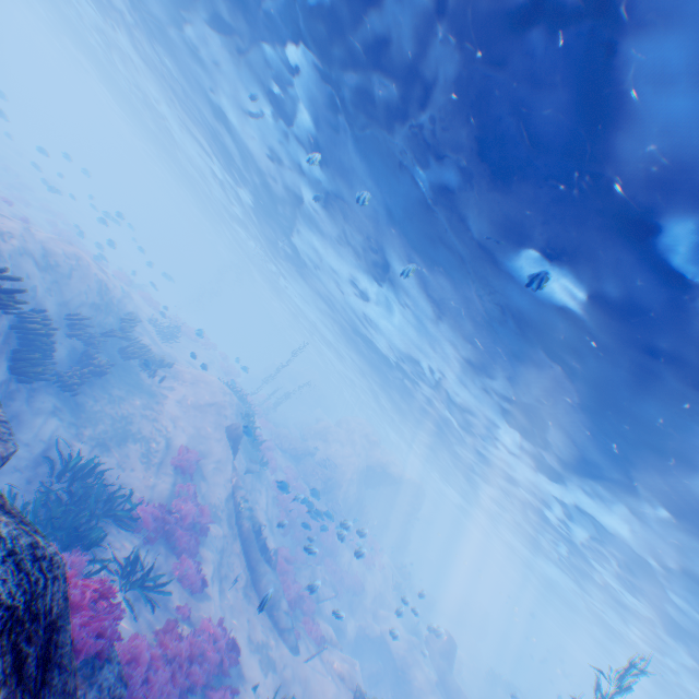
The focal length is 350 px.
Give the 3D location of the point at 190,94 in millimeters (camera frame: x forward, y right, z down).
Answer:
(20203, -9186, -14742)

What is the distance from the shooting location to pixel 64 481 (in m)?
9.69

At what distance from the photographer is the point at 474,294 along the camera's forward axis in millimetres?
11586

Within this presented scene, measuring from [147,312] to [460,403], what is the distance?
23.8 m

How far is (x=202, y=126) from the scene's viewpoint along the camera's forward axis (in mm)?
22578

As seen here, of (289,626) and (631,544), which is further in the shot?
(631,544)

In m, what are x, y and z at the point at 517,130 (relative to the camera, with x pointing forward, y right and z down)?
(6.74, 3.23, -4.22)

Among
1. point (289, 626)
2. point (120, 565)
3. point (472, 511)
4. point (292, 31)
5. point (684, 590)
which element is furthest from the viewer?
point (472, 511)

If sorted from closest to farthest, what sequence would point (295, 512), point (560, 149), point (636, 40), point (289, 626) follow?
point (636, 40), point (560, 149), point (289, 626), point (295, 512)

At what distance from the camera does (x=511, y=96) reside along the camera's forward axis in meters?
6.39

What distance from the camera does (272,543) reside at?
17797 mm

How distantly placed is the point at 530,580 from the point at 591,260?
177 feet

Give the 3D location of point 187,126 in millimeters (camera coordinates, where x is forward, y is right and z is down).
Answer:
(25531, -11848, -16316)

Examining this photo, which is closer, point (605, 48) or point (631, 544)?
point (605, 48)

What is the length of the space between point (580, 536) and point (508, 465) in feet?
16.6

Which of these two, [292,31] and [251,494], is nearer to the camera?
[292,31]

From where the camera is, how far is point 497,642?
52.7 meters

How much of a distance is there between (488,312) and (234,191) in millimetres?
24218

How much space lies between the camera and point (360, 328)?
26016mm

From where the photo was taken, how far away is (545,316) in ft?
31.6

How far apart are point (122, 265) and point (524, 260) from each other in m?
48.2

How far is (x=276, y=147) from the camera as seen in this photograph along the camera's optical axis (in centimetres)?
1593

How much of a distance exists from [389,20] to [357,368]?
33105mm
